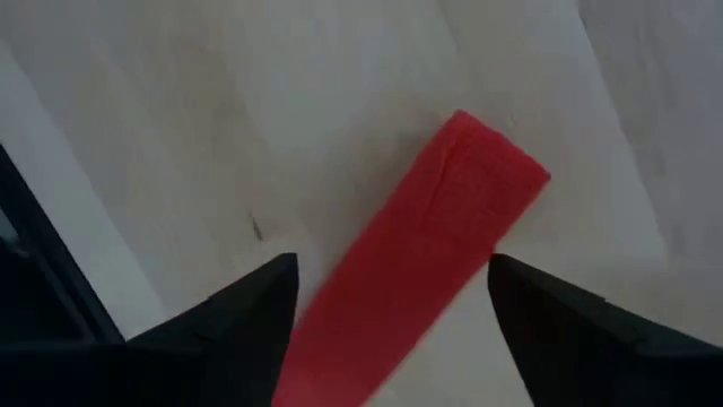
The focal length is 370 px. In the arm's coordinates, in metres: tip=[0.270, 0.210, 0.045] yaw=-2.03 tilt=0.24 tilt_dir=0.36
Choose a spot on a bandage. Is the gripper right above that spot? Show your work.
Bandage: pixel (418, 266)
Spot straight below the gripper: (403, 254)
Gap right in the image: about 0.005 m
Gap up in the image: about -0.003 m
Image right, in the arm's axes = (cos(yaw), sin(yaw)) = (cos(-2.03), sin(-2.03)) = (-0.443, -0.896)
Image up, in the arm's axes = (-sin(yaw), cos(yaw)) = (0.896, -0.443)
Move = gap right * image right + gap up * image up = 0.005 * (-0.443, -0.896) + (-0.003) * (0.896, -0.443) = (-0.005, -0.003) m
New position = tip + move = (0.270, 0.210) + (-0.005, -0.003) = (0.265, 0.207) m
Length of the move = sqrt((-0.005)^2 + (-0.003)^2) = 0.006 m
Lined up (within 0.02 m)? 0.006 < 0.02, so yes
